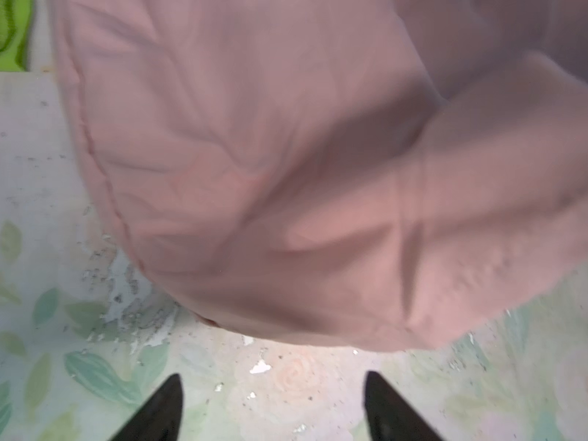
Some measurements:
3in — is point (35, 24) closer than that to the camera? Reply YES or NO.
NO
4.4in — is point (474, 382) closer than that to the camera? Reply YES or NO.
NO
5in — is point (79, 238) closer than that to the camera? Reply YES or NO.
NO
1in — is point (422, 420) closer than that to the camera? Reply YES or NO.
NO
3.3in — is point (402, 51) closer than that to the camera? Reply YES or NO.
NO
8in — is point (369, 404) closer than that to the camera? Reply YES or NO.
YES
